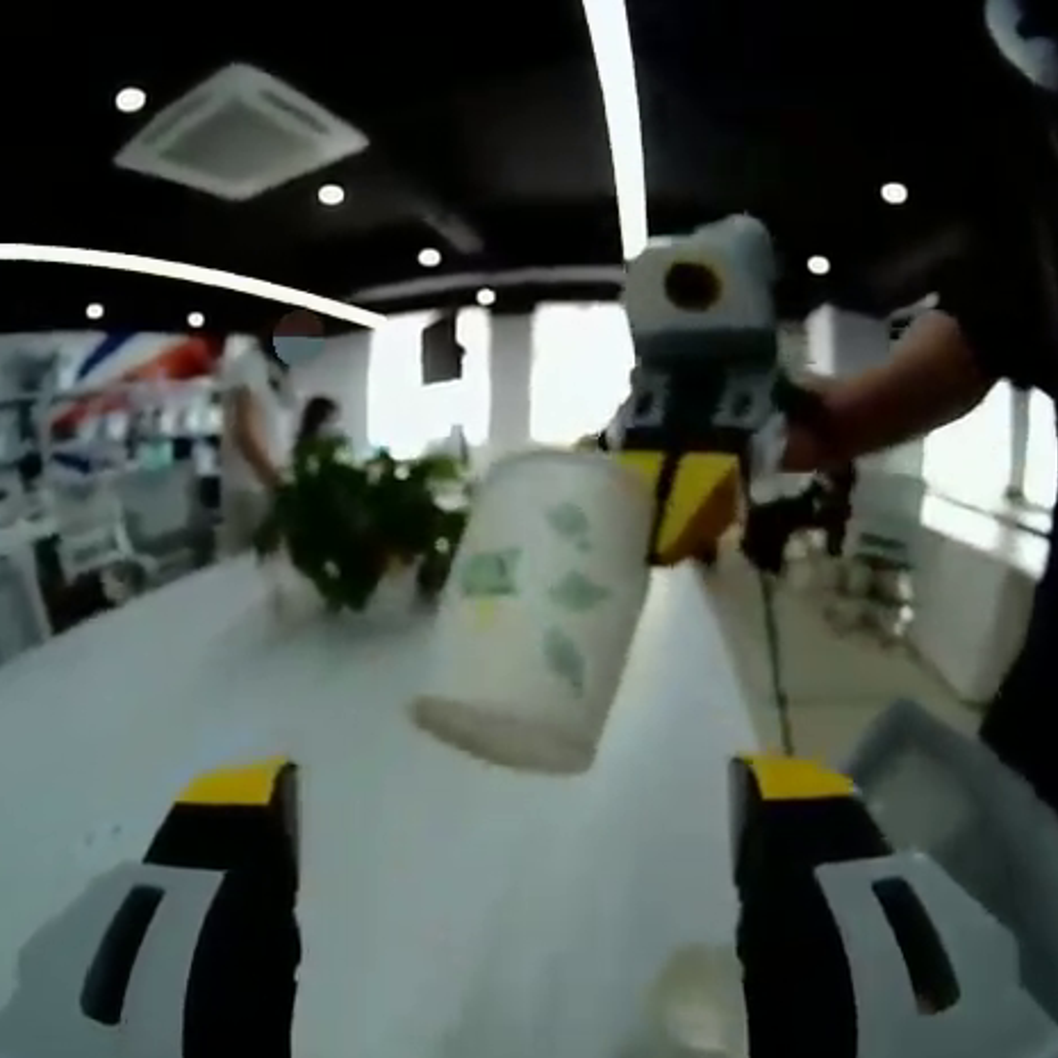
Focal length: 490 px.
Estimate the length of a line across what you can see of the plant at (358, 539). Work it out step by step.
Real size ≈ 24.2 cm
Edges: (347, 606), (373, 456)
Size in pixels = √((373 − 347)² + (606 − 456)²) = 152 px
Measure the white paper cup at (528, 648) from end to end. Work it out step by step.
Real size ≈ 9.5 cm
Edges: (494, 761), (587, 454)
Size in pixels = √((587 − 494)² + (761 − 454)²) = 321 px
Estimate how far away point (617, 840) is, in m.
0.351
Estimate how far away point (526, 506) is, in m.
0.141
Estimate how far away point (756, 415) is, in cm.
17.8
